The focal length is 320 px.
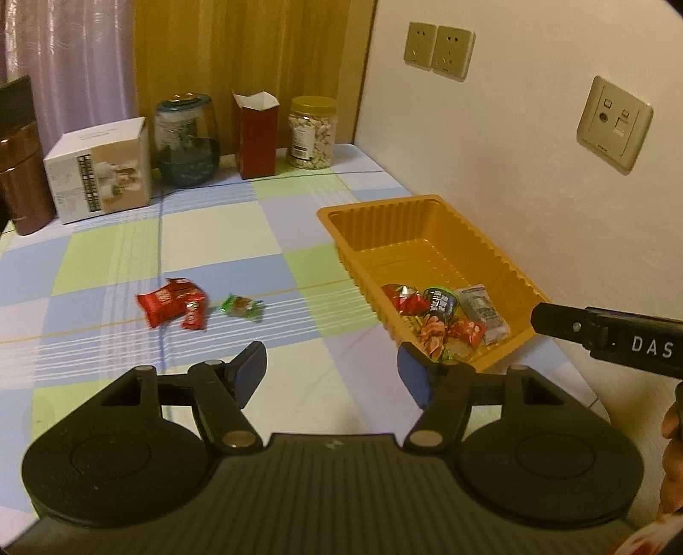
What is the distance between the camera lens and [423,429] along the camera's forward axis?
0.209 feet

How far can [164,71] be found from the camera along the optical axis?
0.468 meters

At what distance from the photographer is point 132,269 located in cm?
38.2

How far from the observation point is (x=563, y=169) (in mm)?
309

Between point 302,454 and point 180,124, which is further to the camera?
point 180,124

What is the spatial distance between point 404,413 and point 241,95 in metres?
0.615

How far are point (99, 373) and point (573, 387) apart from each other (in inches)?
22.31

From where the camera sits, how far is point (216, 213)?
49.1 cm

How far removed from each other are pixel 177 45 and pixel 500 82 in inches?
22.33

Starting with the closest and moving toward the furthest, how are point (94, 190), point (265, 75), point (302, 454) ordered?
point (302, 454), point (94, 190), point (265, 75)

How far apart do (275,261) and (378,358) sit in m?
0.190

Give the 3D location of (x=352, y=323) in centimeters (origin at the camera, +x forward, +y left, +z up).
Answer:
(36.1, -2.3, -6.1)

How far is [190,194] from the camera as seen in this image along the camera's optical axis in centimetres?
52.6

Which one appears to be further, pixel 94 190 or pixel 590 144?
pixel 94 190

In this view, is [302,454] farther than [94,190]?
No

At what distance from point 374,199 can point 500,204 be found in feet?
0.764

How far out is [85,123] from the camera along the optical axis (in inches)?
40.04

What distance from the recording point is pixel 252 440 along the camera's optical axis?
0.198 ft

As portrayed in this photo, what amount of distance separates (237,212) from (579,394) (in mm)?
573

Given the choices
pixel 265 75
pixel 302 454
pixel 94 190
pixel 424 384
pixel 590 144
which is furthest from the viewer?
pixel 265 75

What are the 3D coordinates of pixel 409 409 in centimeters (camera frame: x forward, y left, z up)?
(28.6, -7.6, -13.7)

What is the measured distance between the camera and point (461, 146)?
465 millimetres

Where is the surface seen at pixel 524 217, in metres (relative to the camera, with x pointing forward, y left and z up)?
(0.386, -0.271, 0.074)
